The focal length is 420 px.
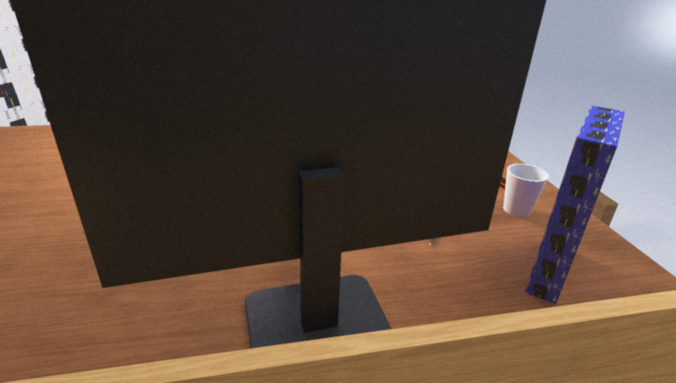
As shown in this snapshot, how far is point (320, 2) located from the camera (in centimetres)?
45.6

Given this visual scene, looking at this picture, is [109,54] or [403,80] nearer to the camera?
[109,54]

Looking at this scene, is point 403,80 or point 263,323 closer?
point 403,80

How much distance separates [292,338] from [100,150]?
14.91 inches

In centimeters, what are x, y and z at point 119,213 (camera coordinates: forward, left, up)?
(50.9, 26.2, -2.6)

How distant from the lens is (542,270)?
0.734m

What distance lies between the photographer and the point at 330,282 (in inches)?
24.48

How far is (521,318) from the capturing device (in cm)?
37.3

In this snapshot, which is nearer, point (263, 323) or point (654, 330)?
point (654, 330)

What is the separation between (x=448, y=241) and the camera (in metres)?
0.900

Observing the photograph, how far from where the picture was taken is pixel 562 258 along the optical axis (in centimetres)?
70.5

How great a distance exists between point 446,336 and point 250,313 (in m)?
0.417

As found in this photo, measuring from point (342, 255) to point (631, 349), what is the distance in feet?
1.691

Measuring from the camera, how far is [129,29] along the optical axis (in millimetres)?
419

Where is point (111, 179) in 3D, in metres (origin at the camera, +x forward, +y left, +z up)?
(0.487, 0.261, 0.013)

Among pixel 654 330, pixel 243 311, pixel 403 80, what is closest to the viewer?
pixel 654 330

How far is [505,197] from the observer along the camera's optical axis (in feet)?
3.289

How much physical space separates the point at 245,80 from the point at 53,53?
0.605 ft

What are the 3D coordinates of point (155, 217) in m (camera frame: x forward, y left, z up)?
(0.524, 0.227, -0.032)

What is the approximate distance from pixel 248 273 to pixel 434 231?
355mm

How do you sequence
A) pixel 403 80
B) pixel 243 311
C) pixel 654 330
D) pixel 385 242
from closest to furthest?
pixel 654 330 → pixel 403 80 → pixel 385 242 → pixel 243 311

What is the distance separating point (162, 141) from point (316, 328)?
1.198 ft

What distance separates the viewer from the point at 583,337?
0.385 m
